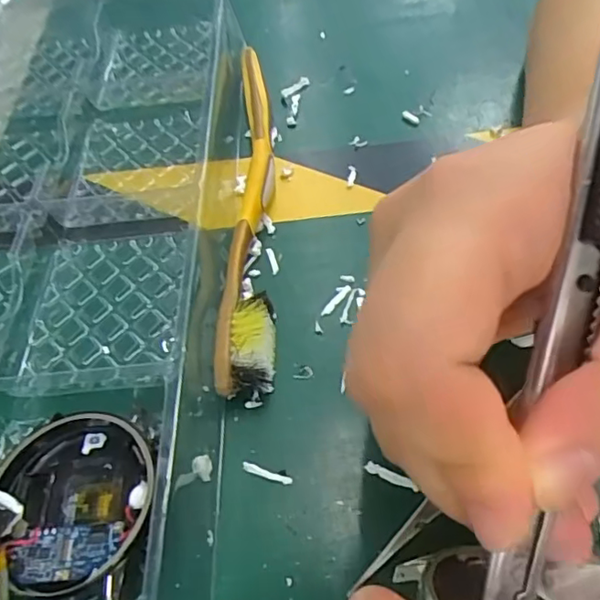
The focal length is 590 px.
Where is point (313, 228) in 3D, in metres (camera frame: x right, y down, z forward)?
(0.005, -0.026, 0.218)

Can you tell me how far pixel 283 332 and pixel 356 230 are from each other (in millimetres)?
52

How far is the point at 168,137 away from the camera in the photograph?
24.4 centimetres

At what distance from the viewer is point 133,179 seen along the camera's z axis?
0.234 metres

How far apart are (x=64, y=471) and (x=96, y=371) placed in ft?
0.106

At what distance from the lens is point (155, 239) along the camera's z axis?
0.209 meters

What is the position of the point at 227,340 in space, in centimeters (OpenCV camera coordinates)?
(-2.1, 1.2, 17.3)

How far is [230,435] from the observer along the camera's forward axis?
0.169 metres

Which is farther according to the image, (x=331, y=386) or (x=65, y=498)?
(x=331, y=386)

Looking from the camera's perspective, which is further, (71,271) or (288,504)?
(71,271)

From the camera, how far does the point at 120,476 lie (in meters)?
0.155

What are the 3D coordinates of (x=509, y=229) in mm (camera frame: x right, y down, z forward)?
(35, -12, 99)

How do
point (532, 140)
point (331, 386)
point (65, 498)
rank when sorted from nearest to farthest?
point (532, 140) < point (65, 498) < point (331, 386)

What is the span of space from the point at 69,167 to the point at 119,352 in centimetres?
9.8

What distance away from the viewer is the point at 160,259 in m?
0.204

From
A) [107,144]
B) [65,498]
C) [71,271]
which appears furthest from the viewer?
[107,144]

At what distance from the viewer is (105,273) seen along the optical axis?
8.01 inches

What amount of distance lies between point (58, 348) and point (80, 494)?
0.051 m

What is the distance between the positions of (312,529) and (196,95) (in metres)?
0.188

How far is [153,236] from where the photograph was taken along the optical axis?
0.210m

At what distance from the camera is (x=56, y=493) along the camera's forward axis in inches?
6.08

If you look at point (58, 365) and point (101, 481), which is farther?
point (58, 365)

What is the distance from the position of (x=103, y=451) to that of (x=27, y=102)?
186 millimetres
